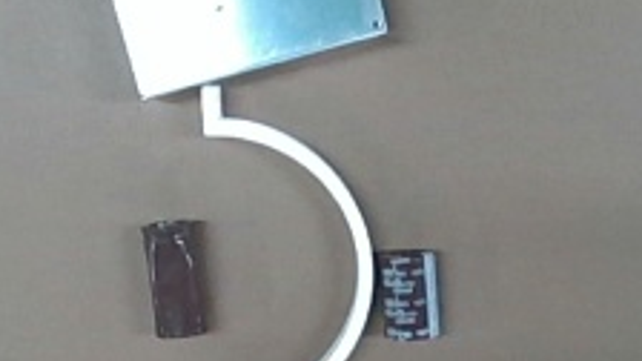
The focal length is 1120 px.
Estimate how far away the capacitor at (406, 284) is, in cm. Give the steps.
Actual size ≈ 4.9 cm
Endpoints: (406, 250), (406, 339)
Apparent size = 339 − 250 = 89 px
Distance from the camera = focal length × actual size ÷ apparent size = 1120 × 4.9 ÷ 89 = 61.7 cm
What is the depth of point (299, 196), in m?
0.612
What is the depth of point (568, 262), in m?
0.616
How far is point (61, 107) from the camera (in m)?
0.606
